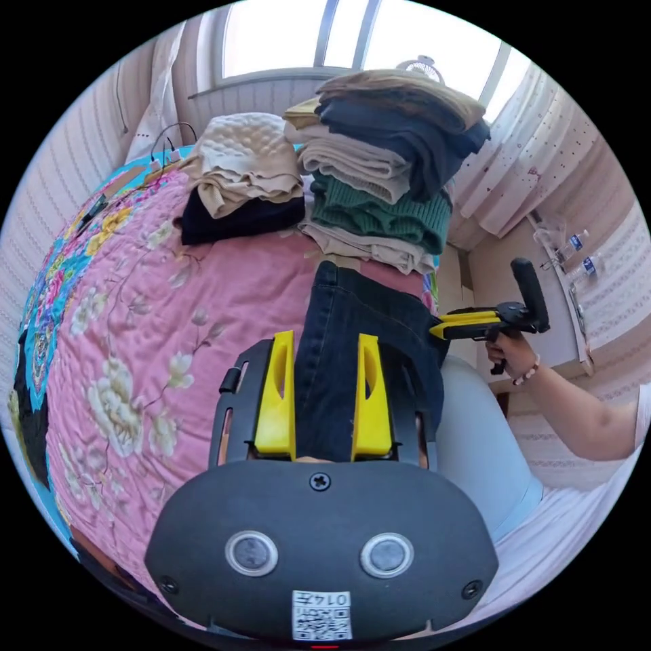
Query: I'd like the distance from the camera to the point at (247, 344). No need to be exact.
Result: Around 12 inches.
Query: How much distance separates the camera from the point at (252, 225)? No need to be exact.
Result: Around 15 inches.
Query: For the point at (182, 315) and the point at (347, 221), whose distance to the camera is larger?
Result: The point at (347, 221).
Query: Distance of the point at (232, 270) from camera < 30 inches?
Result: Yes.
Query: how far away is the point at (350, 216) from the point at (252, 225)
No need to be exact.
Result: Around 9 inches.
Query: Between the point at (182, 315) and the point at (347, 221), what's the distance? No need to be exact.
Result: Around 16 inches.
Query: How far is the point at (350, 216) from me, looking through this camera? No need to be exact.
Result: Around 15 inches.
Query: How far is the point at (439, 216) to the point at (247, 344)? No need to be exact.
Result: Around 18 inches.
